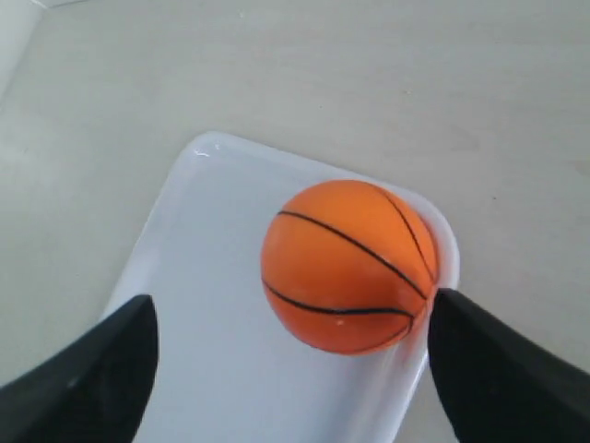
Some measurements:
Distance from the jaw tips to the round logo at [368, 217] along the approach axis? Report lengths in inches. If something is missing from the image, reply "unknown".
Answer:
unknown
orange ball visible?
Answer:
Yes.
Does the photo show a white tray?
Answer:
Yes.
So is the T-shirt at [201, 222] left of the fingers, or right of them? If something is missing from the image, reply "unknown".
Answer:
unknown
